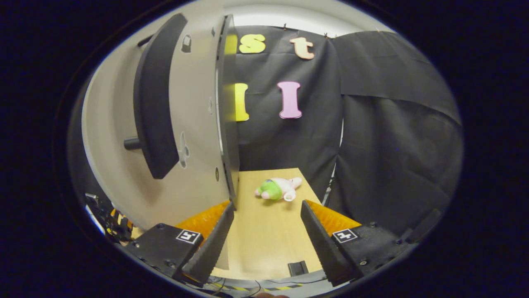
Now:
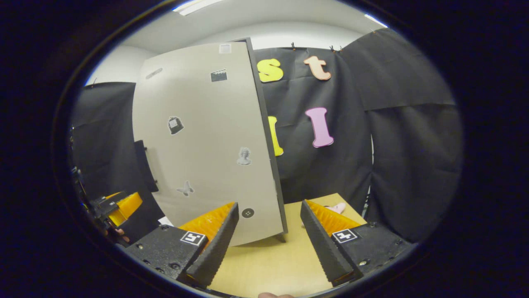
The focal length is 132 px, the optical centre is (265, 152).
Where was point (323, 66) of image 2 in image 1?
[309, 47]
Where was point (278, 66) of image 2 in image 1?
[262, 41]
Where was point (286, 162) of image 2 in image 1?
[249, 128]
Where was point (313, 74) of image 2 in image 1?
[296, 52]
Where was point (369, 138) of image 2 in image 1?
[340, 121]
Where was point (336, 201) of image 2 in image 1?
[294, 175]
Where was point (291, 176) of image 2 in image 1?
[252, 143]
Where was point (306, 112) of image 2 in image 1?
[278, 84]
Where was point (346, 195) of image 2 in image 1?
[308, 173]
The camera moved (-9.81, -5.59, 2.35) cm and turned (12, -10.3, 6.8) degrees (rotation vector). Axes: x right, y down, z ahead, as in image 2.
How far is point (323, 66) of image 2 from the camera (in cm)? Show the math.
In image 1: (309, 47)
Lens distortion: too large to triangulate
Depth by eye ≈ 87.3 cm
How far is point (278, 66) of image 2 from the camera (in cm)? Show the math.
In image 1: (262, 41)
Lens distortion: too large to triangulate
Depth by eye ≈ 92.2 cm
